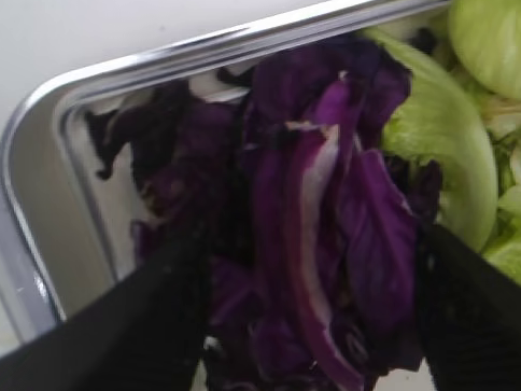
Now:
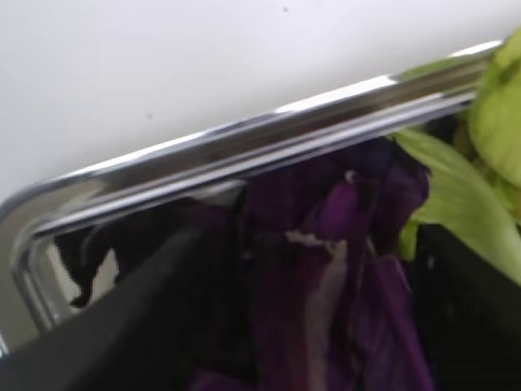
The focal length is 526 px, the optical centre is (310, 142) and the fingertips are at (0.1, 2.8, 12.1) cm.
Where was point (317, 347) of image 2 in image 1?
[309, 218]
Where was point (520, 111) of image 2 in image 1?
[492, 6]
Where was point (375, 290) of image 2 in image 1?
[359, 180]
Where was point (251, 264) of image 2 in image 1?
[253, 152]
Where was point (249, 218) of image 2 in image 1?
[252, 113]
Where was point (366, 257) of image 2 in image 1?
[354, 149]
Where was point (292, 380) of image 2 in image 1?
[286, 253]
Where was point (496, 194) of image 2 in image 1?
[468, 97]
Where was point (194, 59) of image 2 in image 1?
out of view
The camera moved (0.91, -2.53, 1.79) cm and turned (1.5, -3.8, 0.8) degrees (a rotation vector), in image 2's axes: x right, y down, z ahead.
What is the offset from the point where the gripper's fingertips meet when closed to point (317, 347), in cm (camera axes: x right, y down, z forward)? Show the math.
Same point in image 1: (309, 218)
Lens distortion: small
With the camera's turn undone = (309, 218) rotated by (-1.5, 3.8, -0.8) degrees = (345, 232)
Parallax in y = 232 - 347 = -115 px
Pixels from centre = 232 - 142 = 90 px
Depth = (focal length · move down - pixels from centre · move ahead) / parallax = (526 · (-2.53) - 90 · 1.79) / (-115) = (-1330.78 - 161.1) / (-115) = -1491.88 / (-115) = 13.0 cm
Right of the camera = (x - centre x) · depth / focal length = (317 - 310) · 13.0 / 526 = 0.2 cm
Down from the camera = (y - centre y) · depth / focal length = (347 - 142) · 13.0 / 526 = 5.1 cm
From the fingertips = (right, down, depth) - fingertips = (0.2, 5.1, 13.0) - (0.1, 2.8, 12.1) = (0.1, 2.3, 0.9) cm
Is that point where the fingertips would close? no
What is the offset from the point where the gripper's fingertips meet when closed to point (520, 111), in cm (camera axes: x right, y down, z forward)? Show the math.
Same point in image 1: (492, 6)
Lens distortion: small
With the camera's turn undone = (492, 6) rotated by (-1.5, 3.8, -0.8) degrees = (529, 15)
Parallax in y = 15 - 111 = -96 px
Pixels from centre = 15 - 142 = -127 px
Depth = (focal length · move down - pixels from centre · move ahead) / parallax = (526 · (-2.53) - (-127) · 1.79) / (-96) = (-1330.78 - (-227.33)) / (-96) = -1103.45 / (-96) = 11.5 cm
Right of the camera = (x - centre x) · depth / focal length = (520 - 310) · 11.5 / 526 = 4.6 cm
Down from the camera = (y - centre y) · depth / focal length = (111 - 142) · 11.5 / 526 = -0.7 cm
From the fingertips = (right, down, depth) - fingertips = (4.6, -0.7, 11.5) - (0.1, 2.8, 12.1) = (4.5, -3.5, -0.6) cm
Is that point where the fingertips would close? no
